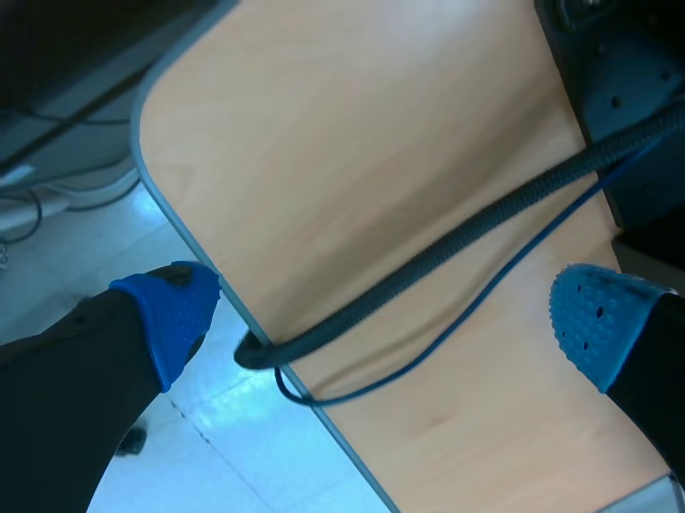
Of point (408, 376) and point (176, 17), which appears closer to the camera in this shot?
point (408, 376)

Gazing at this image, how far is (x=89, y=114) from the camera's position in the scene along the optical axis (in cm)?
48.3

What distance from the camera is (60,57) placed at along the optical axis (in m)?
0.38

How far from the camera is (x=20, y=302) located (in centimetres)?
103.0

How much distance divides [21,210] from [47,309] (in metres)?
0.30

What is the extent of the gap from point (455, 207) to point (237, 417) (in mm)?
1079

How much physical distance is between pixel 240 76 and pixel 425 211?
5.32 inches

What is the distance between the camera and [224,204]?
25.9 centimetres

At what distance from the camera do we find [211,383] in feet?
3.70

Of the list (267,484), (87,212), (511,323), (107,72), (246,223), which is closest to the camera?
(246,223)

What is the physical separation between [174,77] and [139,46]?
0.21 m

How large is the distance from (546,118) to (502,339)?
0.15 meters

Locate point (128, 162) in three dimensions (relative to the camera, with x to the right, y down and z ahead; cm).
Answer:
(-48.2, -22.7, 92.7)

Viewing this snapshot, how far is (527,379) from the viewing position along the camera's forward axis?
31.1 centimetres

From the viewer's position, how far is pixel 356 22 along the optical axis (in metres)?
0.23

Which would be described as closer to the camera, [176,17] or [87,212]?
[176,17]

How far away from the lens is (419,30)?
234 mm

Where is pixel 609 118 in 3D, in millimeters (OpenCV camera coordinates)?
(156, -87, 247)

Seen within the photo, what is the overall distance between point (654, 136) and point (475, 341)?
162mm

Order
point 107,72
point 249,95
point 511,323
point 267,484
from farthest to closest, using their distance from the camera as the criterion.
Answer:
point 267,484
point 107,72
point 511,323
point 249,95

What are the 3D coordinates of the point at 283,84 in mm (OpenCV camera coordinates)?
(-36, -103, 239)

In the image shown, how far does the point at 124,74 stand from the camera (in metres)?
0.43

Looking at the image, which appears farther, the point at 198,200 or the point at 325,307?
the point at 325,307
